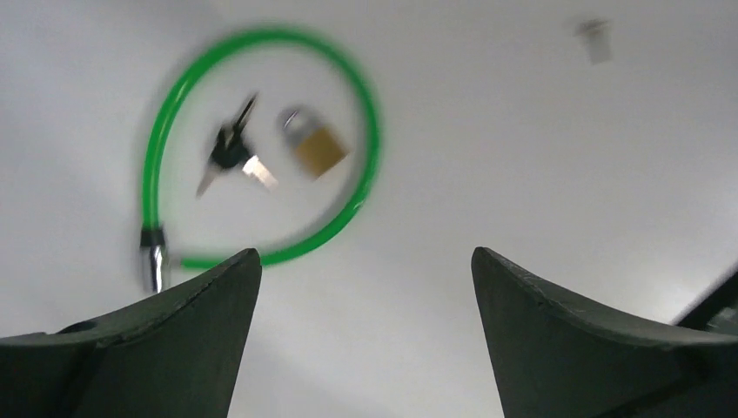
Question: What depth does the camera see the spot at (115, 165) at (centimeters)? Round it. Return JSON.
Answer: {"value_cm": 32}

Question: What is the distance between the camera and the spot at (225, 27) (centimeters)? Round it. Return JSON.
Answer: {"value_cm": 31}

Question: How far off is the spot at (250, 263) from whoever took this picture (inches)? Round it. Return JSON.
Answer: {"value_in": 5}

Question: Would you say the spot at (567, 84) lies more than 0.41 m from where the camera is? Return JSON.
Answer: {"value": false}

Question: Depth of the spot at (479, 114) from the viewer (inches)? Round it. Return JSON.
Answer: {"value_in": 13}

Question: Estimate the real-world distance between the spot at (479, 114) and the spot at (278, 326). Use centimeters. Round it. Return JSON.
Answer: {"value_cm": 26}

